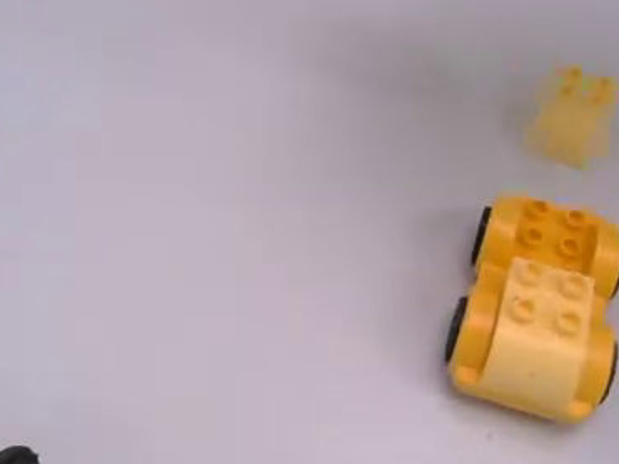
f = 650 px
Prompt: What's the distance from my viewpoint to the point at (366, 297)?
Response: 0.280 meters

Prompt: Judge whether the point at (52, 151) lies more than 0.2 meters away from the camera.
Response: Yes

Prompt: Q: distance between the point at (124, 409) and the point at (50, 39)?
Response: 0.237 meters

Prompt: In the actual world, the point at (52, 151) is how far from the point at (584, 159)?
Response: 0.267 meters

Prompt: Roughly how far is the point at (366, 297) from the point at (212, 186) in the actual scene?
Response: 0.095 meters

